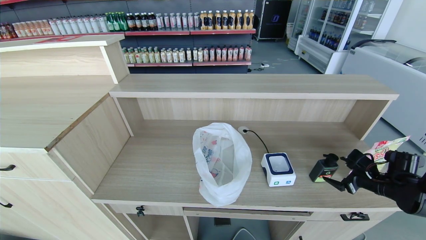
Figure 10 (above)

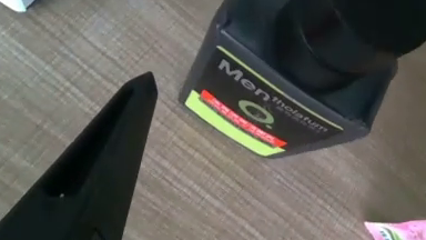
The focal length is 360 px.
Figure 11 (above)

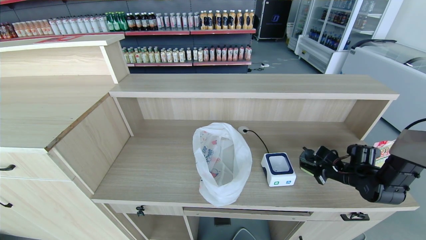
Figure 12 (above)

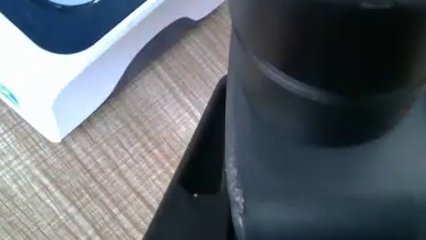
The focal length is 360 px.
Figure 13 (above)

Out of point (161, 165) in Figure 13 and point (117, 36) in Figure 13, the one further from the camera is point (161, 165) in Figure 13.
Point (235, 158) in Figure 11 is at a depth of 206 mm.
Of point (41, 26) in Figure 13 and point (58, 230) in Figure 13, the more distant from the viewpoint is point (58, 230) in Figure 13.
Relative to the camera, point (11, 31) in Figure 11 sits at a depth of 195 mm.
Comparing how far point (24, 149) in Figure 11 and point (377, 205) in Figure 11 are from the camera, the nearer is point (24, 149) in Figure 11.
